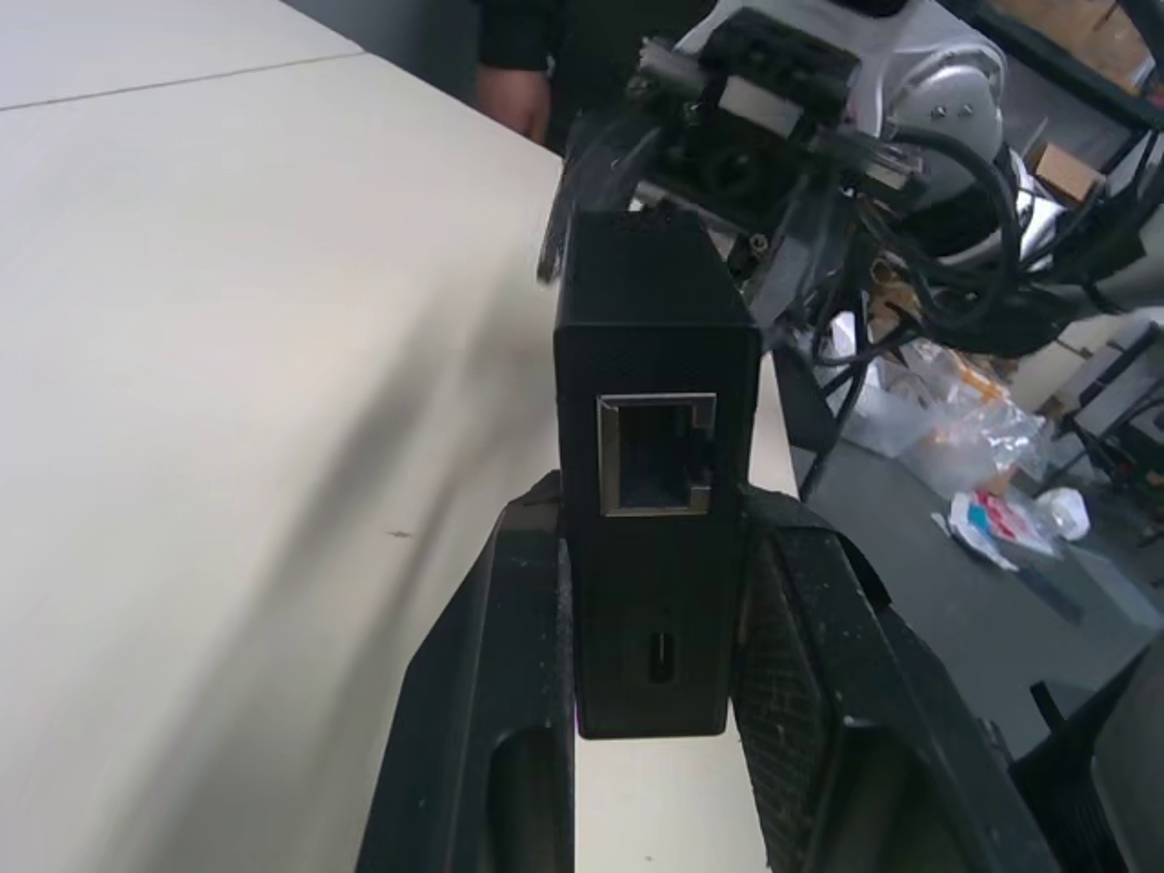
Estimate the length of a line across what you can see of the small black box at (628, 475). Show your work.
True size ≈ 2.0 cm
Opposite edges: (562, 475), (744, 475)
Size in pixels = 744 - 562 = 182 px
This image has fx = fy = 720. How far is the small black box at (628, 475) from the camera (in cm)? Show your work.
Distance = focal length × true size / size in pixels = 720 × 2.0 / 182 = 7.9 cm
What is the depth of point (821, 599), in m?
0.07
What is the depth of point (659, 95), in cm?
16.9
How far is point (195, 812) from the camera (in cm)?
13.9
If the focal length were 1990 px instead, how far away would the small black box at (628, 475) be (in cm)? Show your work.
Distance = focal length × true size / size in pixels = 1990 × 2.0 / 182 = 21.9 cm
